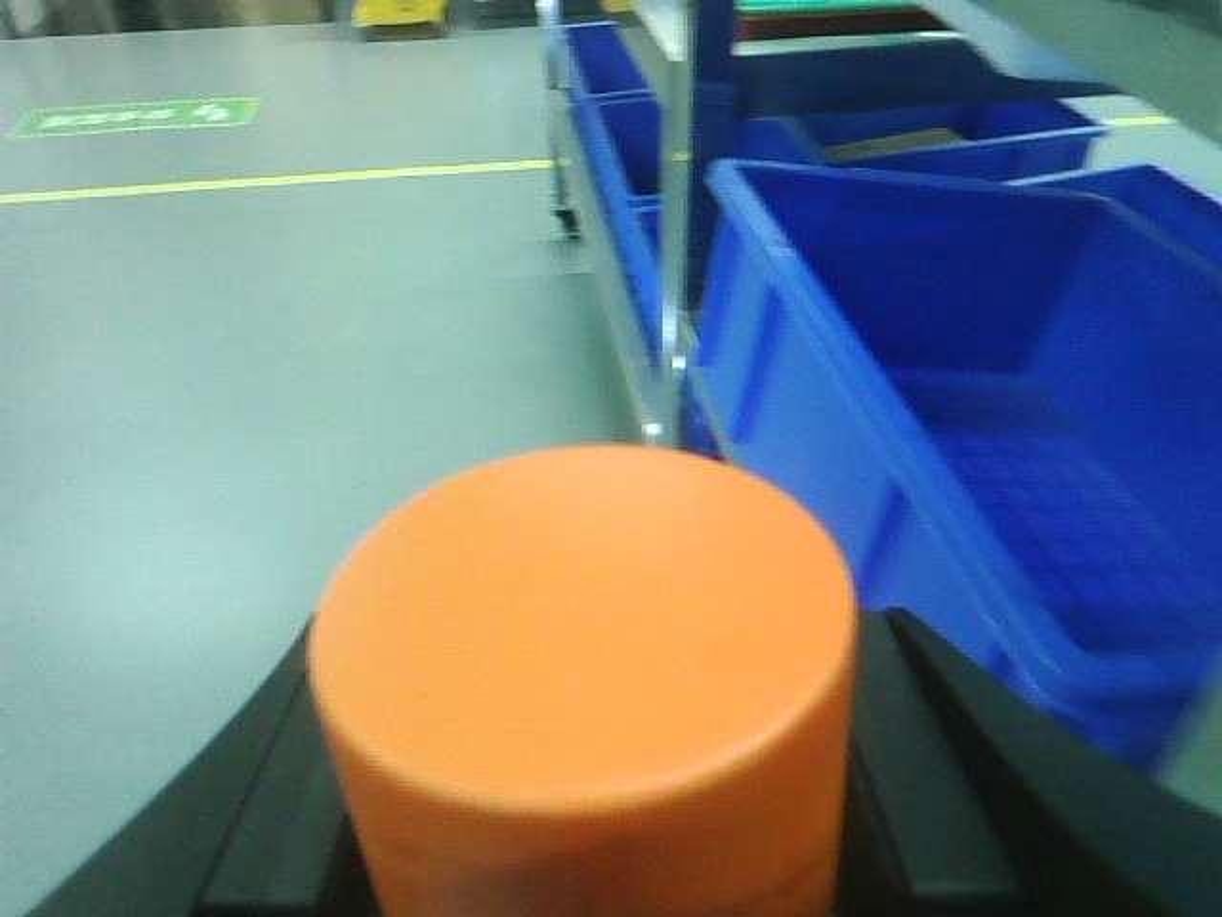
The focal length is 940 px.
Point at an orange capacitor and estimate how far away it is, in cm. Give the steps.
Location: (583, 650)
Endpoints: (312, 681), (854, 681)
Span in pixels = 854 - 312 = 542 px
Actual span ≈ 4.3 cm
Depth = focal length · actual span / span in pixels = 940 · 4.3 / 542 = 7.5 cm
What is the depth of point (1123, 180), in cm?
80.4
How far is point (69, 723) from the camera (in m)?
1.367
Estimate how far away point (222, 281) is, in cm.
231.9
